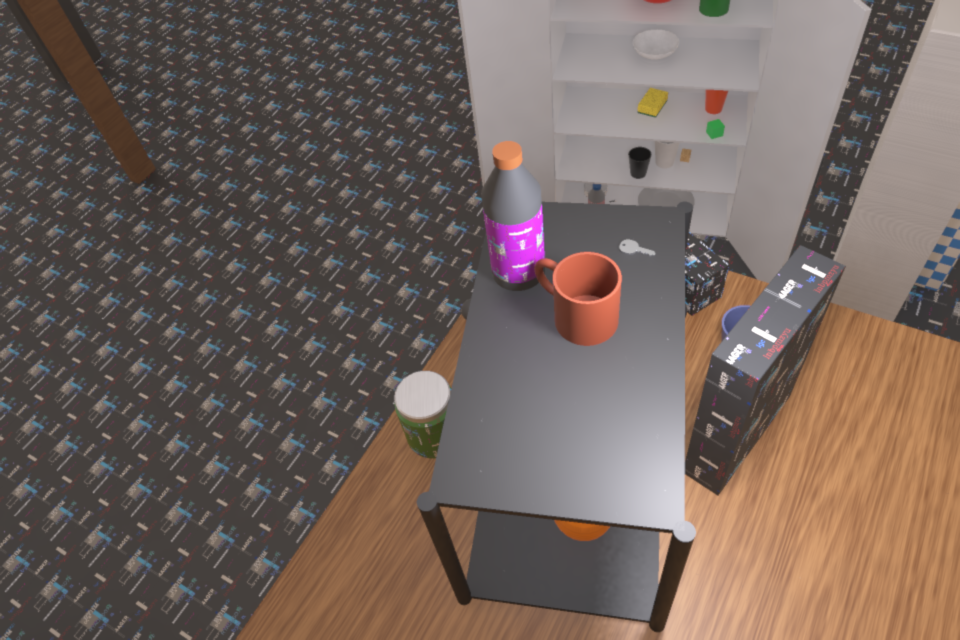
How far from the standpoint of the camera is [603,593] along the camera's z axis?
3.122 feet

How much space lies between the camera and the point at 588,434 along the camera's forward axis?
2.494ft

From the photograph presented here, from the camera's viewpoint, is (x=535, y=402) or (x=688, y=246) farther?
(x=688, y=246)

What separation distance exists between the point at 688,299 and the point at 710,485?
12.39 inches

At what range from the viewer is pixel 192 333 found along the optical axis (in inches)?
99.54

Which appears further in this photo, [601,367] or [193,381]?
[193,381]

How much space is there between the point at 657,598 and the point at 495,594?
0.225 metres

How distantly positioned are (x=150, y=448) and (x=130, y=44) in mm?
2421

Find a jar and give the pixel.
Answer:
(422, 410)

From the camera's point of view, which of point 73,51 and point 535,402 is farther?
point 73,51

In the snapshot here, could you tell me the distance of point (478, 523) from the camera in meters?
1.026

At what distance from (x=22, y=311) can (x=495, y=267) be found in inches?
96.79

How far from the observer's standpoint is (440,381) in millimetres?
1044

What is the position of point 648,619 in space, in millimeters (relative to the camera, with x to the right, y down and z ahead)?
(211, 374, 927)

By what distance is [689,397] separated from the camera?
1.122 meters

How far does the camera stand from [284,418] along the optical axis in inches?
89.80

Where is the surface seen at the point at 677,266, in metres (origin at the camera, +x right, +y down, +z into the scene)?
(0.235, -0.064, 0.883)

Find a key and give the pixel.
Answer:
(633,248)

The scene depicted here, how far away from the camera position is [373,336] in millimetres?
2438
